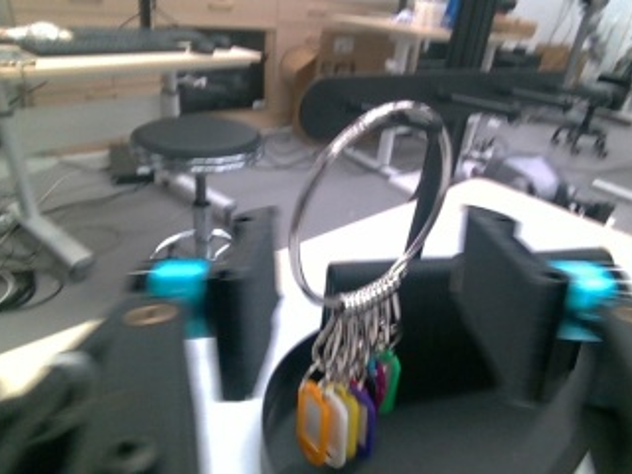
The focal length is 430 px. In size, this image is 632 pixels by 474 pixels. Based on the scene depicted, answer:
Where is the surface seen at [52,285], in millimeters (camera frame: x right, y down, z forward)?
(-798, 147, 1321)

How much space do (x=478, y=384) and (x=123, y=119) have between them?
65.79 inches

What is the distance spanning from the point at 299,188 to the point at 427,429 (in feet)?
6.059

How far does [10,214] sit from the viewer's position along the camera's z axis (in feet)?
5.159

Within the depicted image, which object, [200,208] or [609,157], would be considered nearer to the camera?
[200,208]

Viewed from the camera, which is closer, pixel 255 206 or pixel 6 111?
pixel 6 111

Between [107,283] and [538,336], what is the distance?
144.4cm

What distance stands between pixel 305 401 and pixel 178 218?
1605mm

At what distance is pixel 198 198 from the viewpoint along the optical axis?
114.8 centimetres

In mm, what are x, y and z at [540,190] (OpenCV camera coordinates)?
(943, -195, 1762)

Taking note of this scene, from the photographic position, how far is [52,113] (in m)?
1.479

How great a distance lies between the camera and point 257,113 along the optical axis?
265.2 cm

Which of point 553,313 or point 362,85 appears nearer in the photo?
point 553,313

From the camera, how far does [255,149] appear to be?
3.427 feet

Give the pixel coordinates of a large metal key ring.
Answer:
(372, 204)

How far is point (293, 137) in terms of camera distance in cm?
272.0

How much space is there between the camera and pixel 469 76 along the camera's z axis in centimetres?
22.3

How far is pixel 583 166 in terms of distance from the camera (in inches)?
103.09
